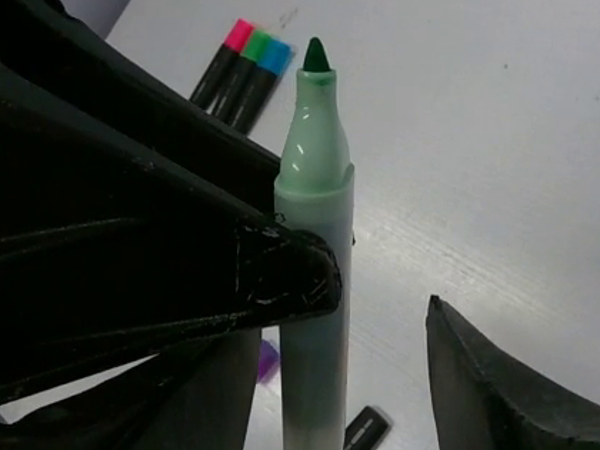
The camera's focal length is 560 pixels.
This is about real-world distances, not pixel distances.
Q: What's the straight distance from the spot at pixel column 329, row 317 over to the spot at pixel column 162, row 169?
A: ~1.8 inches
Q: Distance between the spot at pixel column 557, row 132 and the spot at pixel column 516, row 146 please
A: Close to 1.3 inches.
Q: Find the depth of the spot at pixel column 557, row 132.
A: 16.9 inches.
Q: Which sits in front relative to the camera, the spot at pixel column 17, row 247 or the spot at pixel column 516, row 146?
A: The nearer one is the spot at pixel column 17, row 247.
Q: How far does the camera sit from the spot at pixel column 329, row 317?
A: Roughly 4.6 inches from the viewpoint.
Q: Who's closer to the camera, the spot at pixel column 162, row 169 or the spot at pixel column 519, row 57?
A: It's the spot at pixel column 162, row 169.
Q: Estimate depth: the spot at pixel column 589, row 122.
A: Maybe 16.5 inches.
